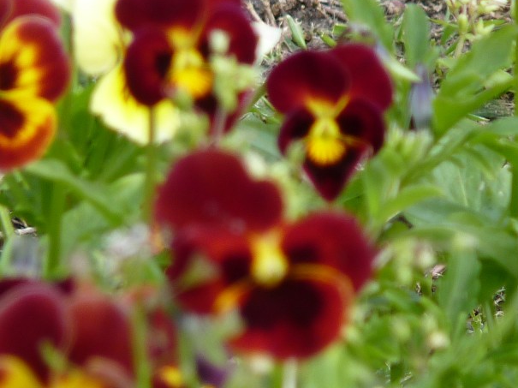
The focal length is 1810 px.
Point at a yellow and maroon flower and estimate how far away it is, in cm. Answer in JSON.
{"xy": [259, 258], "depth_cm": 34.8}
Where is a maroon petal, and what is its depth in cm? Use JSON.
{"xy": [217, 195], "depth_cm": 34.4}
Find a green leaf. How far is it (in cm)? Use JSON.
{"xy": [360, 2], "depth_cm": 48.0}
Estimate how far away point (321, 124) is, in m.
0.419
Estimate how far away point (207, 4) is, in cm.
40.4
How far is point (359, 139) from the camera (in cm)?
41.9
